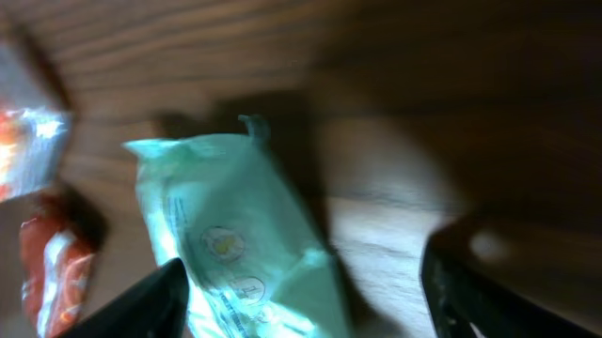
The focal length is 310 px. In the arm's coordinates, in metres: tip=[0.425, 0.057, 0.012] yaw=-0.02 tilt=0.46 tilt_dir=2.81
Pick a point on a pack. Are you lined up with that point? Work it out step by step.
Pack: pixel (226, 234)
Going straight down, the gripper lands at: (311, 262)
Gap right in the image ≈ -0.024 m
Gap up in the image ≈ 0.012 m
Image right, in the arm's axes = (cos(yaw), sin(yaw)) = (cos(-0.02), sin(-0.02)) = (1.000, -0.020)
Image up, in the arm's axes = (-sin(yaw), cos(yaw)) = (0.020, 1.000)
Move = gap right × image right + gap up × image up = -0.024 × (1.000, -0.020) + 0.012 × (0.020, 1.000) = (-0.024, 0.012) m
Target = tip + move = (0.425, 0.057) + (-0.024, 0.012) = (0.401, 0.069) m
Distance to move = √((-0.024)² + 0.012²) = 0.027 m
Lined up (within 0.02 m)? 0.027 ≥ 0.02, so no
